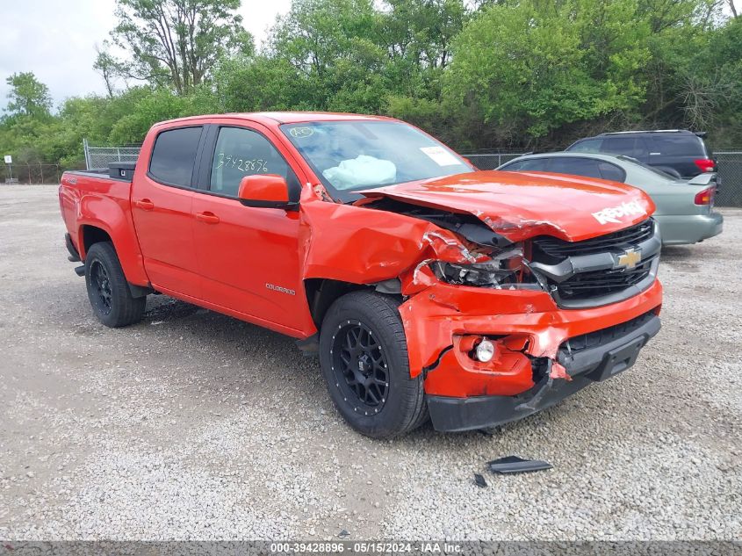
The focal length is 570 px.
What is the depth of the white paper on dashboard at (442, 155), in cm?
439.5
